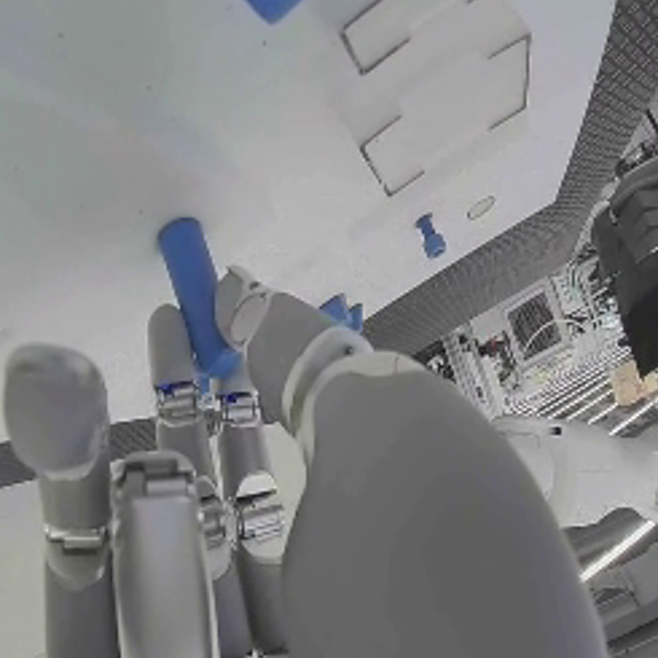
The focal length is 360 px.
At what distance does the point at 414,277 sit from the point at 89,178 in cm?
26.9

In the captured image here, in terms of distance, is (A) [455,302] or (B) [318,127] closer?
(B) [318,127]

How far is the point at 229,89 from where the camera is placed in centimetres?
10.1

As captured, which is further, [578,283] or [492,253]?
[578,283]

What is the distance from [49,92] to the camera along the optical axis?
0.070 meters

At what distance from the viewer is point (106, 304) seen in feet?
0.480

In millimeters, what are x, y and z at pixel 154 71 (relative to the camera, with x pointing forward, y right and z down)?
(84, -45, -58)

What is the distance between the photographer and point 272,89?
108 millimetres

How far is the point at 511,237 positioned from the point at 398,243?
19.1 cm

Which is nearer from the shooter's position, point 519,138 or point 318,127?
point 318,127

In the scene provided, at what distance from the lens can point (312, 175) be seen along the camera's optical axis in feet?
0.496

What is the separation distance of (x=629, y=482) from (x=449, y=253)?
368 millimetres

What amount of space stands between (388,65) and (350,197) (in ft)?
0.225

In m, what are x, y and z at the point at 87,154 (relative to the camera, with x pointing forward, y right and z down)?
(0.090, -0.069, -0.045)

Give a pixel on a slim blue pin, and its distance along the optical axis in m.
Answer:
(192, 294), 0.120 m

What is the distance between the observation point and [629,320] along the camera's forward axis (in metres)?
2.411

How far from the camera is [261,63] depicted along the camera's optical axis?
0.324 ft

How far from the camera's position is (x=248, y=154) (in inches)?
4.94
